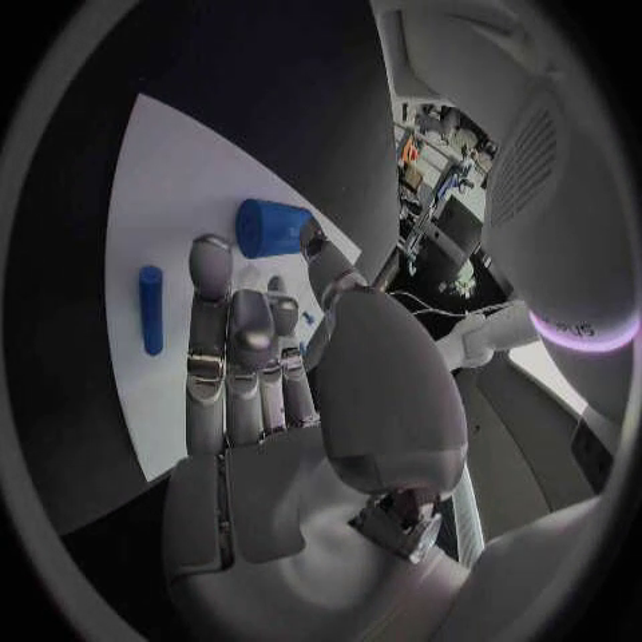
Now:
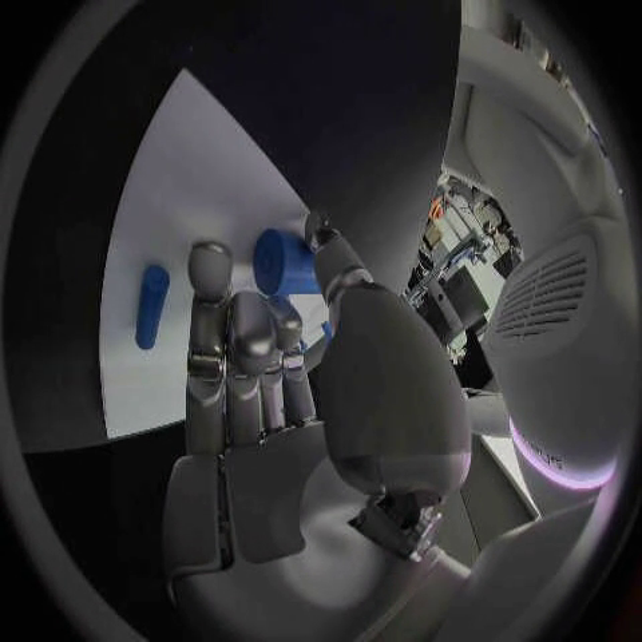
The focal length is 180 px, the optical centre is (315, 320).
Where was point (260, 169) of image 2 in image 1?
[222, 147]
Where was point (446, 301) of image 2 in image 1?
[443, 237]
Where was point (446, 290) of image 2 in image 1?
[440, 226]
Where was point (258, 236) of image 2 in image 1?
[239, 206]
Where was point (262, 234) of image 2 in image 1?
[242, 204]
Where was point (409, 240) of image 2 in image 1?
[387, 180]
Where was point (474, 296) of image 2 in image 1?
[469, 222]
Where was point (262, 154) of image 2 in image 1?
[221, 133]
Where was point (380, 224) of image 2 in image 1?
[351, 169]
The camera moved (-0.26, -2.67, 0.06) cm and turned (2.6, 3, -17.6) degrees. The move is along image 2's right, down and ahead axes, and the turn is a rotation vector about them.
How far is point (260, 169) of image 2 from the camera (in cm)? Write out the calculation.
In image 1: (222, 147)
Lens distortion: too large to triangulate
Depth by eye ~ 7.8 cm
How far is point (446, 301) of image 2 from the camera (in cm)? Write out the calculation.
In image 1: (443, 237)
Lens distortion: too large to triangulate
Depth by eye ~ 98.9 cm
